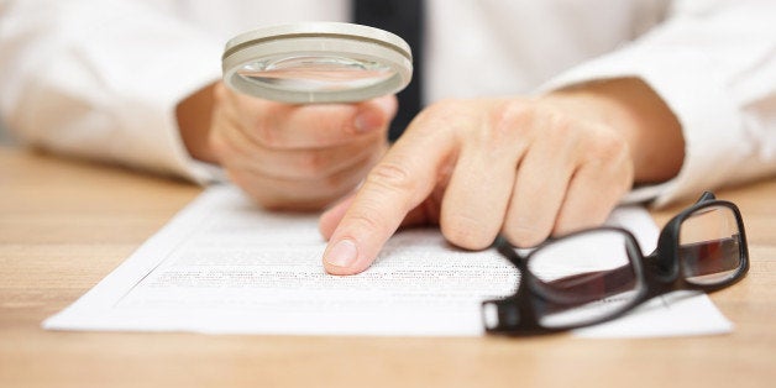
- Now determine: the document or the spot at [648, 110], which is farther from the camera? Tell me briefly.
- The spot at [648, 110] is further away.
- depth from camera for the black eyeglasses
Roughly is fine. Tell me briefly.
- I'd say 37 centimeters.
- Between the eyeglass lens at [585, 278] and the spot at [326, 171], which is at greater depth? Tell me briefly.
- The spot at [326, 171] is the more distant one.
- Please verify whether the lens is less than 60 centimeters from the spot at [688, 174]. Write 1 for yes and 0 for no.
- 1
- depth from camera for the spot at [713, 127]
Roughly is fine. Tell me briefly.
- Estimated at 50 centimeters.
